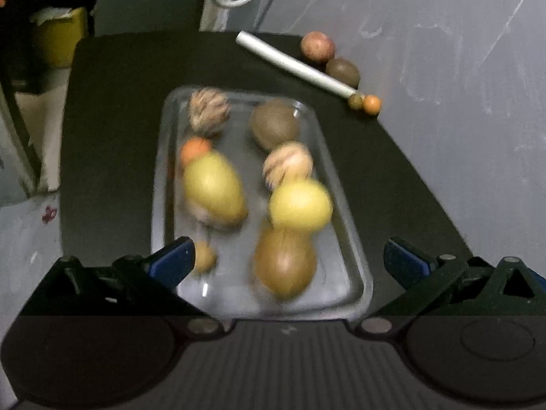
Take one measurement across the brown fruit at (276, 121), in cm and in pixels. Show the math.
Real size ≈ 6.0 cm
Edge pixels: (252, 132), (298, 113)
Size in the image = √((298 - 252)² + (132 - 113)²) = 50 px
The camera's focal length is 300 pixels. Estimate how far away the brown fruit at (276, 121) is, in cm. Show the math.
Depth = focal length × real size / size in the image = 300 × 6.0 / 50 = 36.0 cm
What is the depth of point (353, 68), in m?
0.493
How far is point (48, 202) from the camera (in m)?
0.857
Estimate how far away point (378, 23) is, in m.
0.451
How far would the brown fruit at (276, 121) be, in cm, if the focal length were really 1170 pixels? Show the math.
Depth = focal length × real size / size in the image = 1170 × 6.0 / 50 = 140.4 cm
